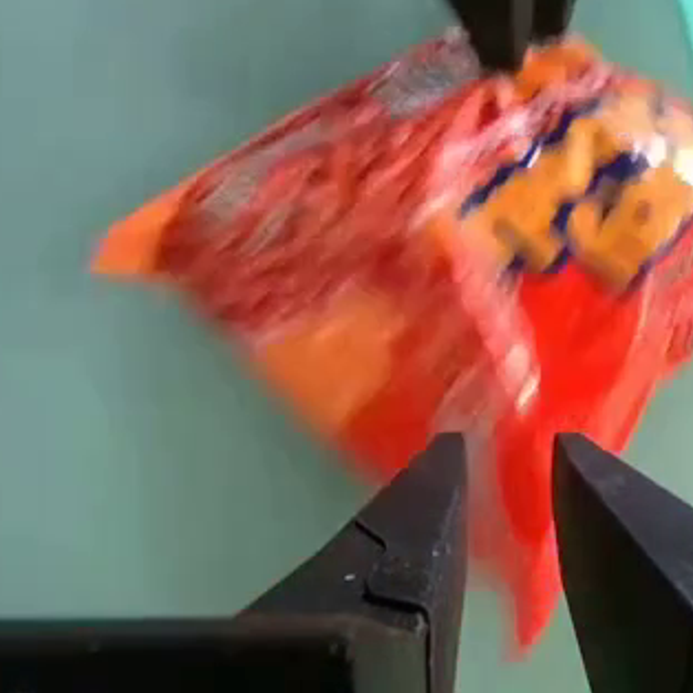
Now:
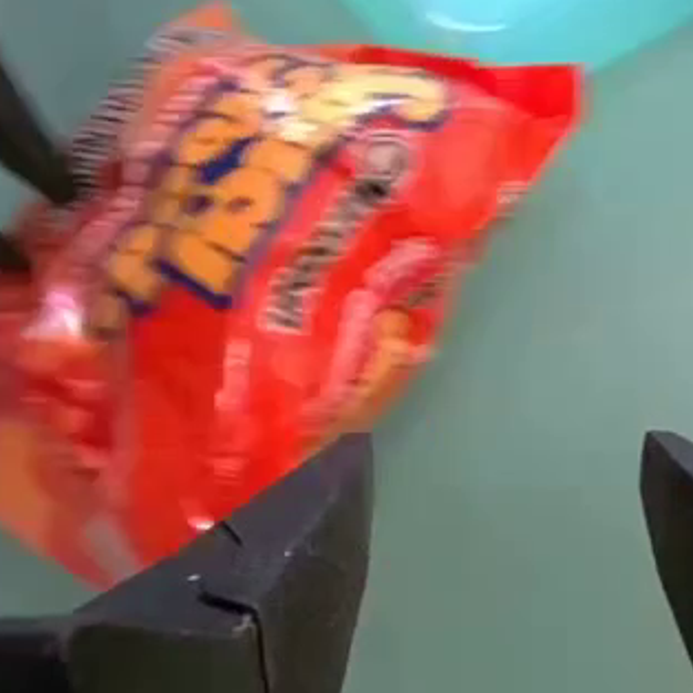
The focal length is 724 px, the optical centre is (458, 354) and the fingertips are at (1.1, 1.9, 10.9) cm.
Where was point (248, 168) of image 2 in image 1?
[649, 188]
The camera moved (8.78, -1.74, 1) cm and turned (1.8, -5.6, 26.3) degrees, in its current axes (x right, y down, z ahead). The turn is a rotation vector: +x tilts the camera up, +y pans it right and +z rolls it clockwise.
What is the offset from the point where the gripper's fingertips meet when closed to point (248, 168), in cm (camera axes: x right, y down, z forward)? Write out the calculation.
Match in image 1: (649, 188)
Lens distortion: small
With the camera's turn undone = (649, 188) rotated by (-1.8, 5.6, -26.3) degrees = (631, 123)
Parallax in x = 631 − 248 = 383 px
Pixels from centre = 631 − 458 = 173 px
Depth = (focal length × move right − pixels from centre × move ahead) / parallax = (724 × 8.78 − 173 × 1) / 383 = (6356.72 − 173) / 383 = 6183.72 / 383 = 16.1 cm
Right of the camera = (x − centre x) × depth / focal length = (248 − 458) × 16.1 / 724 = -4.7 cm
Down from the camera = (y − centre y) × depth / focal length = (168 − 354) × 16.1 / 724 = -4.1 cm
From the fingertips = (right, down, depth) − fingertips = (-4.7, -4.1, 16.1) − (1.1, 1.9, 10.9) = (-5.8, -6.0, 5.2) cm
Would the fingertips close on that exact spot? no
